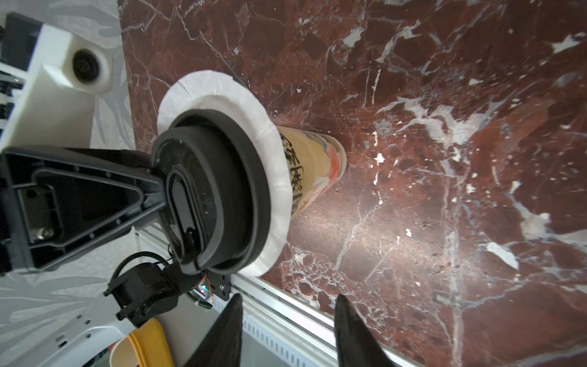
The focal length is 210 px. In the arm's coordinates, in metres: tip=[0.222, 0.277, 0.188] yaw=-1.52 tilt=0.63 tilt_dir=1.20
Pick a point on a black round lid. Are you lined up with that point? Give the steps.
Black round lid: at (222, 190)
Spot straight below the gripper: (373, 202)
Gap right in the image ~ -0.031 m
Gap up in the image ~ 0.047 m
Image right, in the arm's axes = (cos(yaw), sin(yaw)) = (cos(-1.52), sin(-1.52)) = (0.051, -0.999)
Image up, in the arm's axes = (-sin(yaw), cos(yaw)) = (0.999, 0.051)
Move = gap right * image right + gap up * image up = -0.031 * (0.051, -0.999) + 0.047 * (0.999, 0.051) = (0.045, 0.033) m
Target = tip + move = (0.222, 0.277) + (0.045, 0.033) = (0.267, 0.310) m
Distance to move = sqrt(0.045**2 + 0.033**2) = 0.056 m
Lined up (within 0.02 m)? 0.056 >= 0.02, so no
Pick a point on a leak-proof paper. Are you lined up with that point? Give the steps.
Leak-proof paper: at (222, 86)
Spot straight below the gripper: (373, 202)
Gap right in the image ~ -0.048 m
Gap up in the image ~ 0.094 m
Image right, in the arm's axes = (cos(yaw), sin(yaw)) = (cos(-1.52), sin(-1.52)) = (0.051, -0.999)
Image up, in the arm's axes = (-sin(yaw), cos(yaw)) = (0.999, 0.051)
Move = gap right * image right + gap up * image up = -0.048 * (0.051, -0.999) + 0.094 * (0.999, 0.051) = (0.091, 0.053) m
Target = tip + move = (0.222, 0.277) + (0.091, 0.053) = (0.313, 0.330) m
Distance to move = sqrt(0.091**2 + 0.053**2) = 0.105 m
Lined up (within 0.02 m)? 0.105 >= 0.02, so no
